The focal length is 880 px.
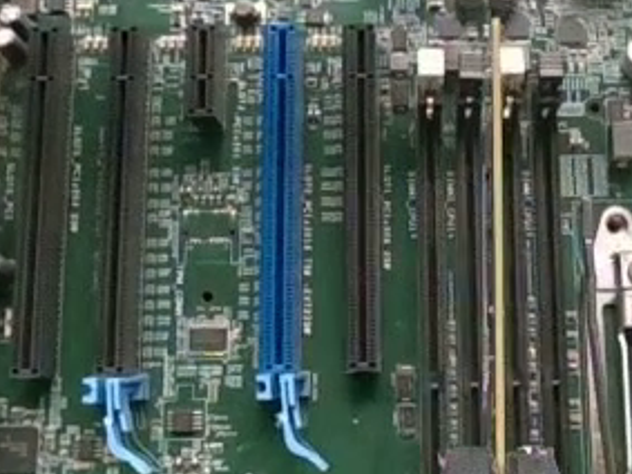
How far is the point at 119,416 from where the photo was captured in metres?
0.219

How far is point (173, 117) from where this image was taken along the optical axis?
0.242m

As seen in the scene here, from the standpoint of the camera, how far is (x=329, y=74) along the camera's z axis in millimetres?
239

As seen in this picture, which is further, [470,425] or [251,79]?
[251,79]

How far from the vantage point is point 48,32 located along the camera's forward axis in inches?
9.35

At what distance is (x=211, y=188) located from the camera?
0.238 meters

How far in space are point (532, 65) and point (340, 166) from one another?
0.058 meters

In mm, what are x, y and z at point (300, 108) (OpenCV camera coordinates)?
(-4, -34, 237)

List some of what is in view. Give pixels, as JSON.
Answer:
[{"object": "ram", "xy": [499, 285]}]

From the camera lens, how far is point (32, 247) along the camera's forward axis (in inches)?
9.15

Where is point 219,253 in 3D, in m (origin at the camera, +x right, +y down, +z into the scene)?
(-0.024, 0.004, 0.235)

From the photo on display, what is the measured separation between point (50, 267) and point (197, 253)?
36 mm

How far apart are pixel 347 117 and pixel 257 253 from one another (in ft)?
0.139

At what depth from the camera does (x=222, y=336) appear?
0.231m

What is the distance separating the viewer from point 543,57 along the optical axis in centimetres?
21.6
